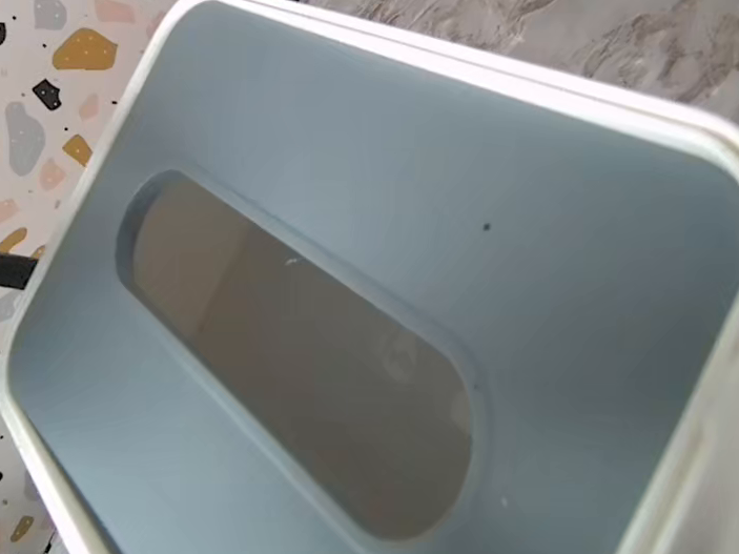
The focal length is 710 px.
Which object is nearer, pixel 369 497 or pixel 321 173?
pixel 369 497

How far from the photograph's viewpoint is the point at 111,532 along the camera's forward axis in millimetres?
154

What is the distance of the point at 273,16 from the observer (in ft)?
0.55

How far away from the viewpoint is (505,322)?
0.11 metres

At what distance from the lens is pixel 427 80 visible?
0.13m

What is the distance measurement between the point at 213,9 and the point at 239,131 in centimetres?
4.2

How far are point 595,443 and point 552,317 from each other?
1.8 centimetres

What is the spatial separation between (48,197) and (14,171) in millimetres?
41

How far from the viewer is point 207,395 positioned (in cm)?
14.8

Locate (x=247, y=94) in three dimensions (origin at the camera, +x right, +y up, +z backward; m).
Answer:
(-0.029, 0.041, -0.167)

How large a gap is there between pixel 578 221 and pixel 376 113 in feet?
0.16

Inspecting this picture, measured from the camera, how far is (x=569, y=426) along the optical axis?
0.10 metres

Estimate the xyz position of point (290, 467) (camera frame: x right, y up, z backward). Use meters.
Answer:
(-0.014, -0.031, -0.130)

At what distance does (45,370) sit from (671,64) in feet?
1.47

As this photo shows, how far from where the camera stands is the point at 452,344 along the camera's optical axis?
4.50 inches

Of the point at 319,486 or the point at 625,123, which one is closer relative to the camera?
the point at 625,123

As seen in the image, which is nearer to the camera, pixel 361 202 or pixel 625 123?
pixel 625 123

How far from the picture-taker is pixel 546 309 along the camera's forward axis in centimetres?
10.5

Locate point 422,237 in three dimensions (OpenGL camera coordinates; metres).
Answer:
(0.009, 0.007, -0.124)

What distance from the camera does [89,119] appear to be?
0.72 meters

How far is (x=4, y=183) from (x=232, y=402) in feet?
2.08
